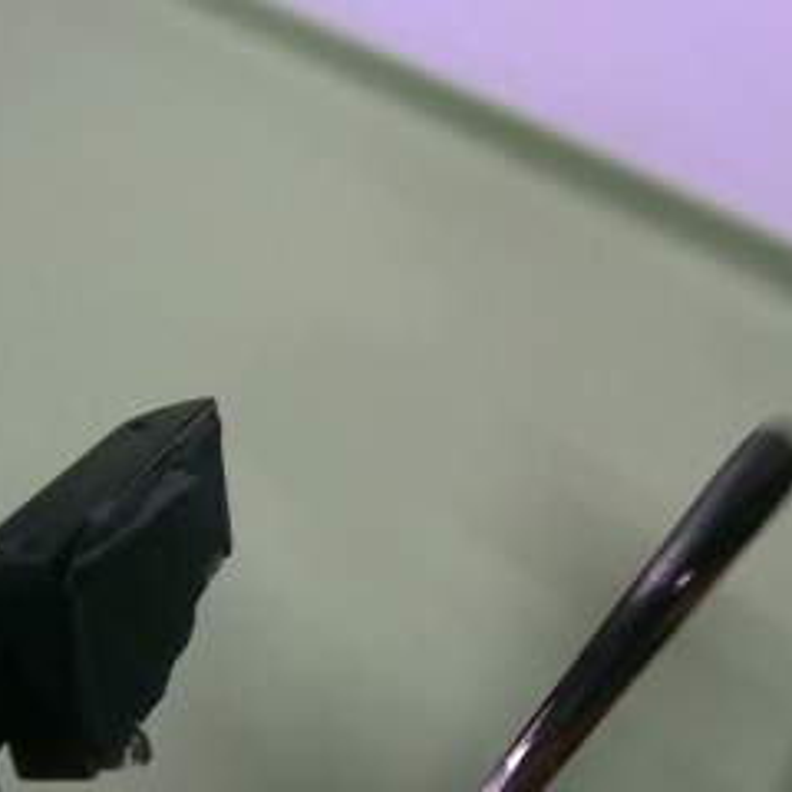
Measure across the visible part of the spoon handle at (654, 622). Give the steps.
Real size ≈ 1.1 cm
Endpoints: (625, 598), (671, 636)
Size in pixels = √((671 − 625)² + (636 − 598)²) = 60 px
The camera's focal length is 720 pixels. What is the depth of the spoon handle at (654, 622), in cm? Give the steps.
Distance = focal length × real size / size in pixels = 720 × 1.1 / 60 = 13.2 cm
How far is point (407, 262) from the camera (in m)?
0.18
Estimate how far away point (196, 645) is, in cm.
15.1
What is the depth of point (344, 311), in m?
0.18
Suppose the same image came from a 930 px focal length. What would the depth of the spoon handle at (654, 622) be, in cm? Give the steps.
Distance = focal length × real size / size in pixels = 930 × 1.1 / 60 = 17.1 cm
